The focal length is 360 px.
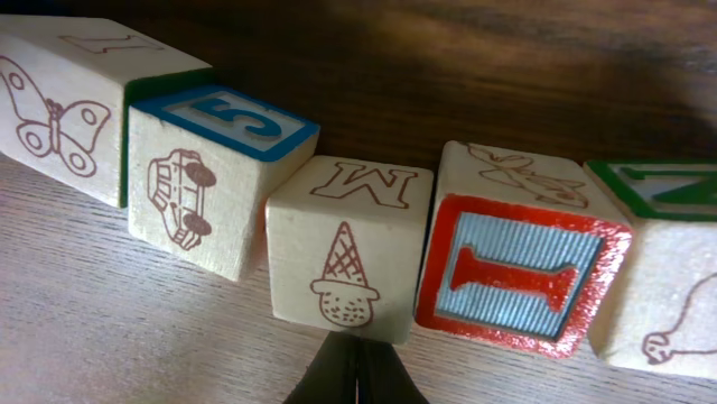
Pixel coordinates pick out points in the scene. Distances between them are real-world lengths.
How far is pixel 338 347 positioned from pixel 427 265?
0.026 metres

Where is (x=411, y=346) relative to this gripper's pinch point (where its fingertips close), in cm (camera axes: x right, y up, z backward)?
(1.8, -1.1, -2.1)

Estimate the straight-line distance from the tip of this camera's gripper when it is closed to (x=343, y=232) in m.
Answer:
0.040

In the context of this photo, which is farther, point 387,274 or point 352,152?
point 352,152

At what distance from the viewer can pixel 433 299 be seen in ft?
0.226

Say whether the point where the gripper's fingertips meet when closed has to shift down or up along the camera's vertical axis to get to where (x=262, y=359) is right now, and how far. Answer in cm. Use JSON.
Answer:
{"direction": "down", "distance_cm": 2.5}

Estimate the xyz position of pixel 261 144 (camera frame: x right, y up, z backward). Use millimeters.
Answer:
(-18, 11, -71)

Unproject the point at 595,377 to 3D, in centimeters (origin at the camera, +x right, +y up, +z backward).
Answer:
(7.0, -5.1, -10.4)

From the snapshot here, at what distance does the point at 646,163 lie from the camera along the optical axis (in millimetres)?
75

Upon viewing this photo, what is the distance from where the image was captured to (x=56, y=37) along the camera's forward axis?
72 mm

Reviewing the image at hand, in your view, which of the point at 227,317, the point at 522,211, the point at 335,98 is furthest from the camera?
the point at 227,317

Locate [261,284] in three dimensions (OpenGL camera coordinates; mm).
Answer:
(-31, -28, -120)

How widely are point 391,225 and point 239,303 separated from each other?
3.29 inches

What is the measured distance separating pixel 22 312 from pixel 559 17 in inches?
9.03

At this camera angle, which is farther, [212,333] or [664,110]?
[212,333]

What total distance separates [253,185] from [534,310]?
0.056 m

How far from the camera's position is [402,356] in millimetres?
119

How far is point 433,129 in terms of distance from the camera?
86mm

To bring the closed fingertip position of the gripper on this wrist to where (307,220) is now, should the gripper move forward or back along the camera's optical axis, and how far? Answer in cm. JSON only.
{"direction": "back", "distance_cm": 2.7}

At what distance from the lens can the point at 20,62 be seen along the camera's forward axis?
6.9 cm

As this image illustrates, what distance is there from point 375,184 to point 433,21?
36mm

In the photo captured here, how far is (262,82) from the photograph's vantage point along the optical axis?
0.298ft

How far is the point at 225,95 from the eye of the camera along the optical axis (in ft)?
0.280

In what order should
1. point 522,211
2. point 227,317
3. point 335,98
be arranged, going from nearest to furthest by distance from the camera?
point 522,211 → point 335,98 → point 227,317

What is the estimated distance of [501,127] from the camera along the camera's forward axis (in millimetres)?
82
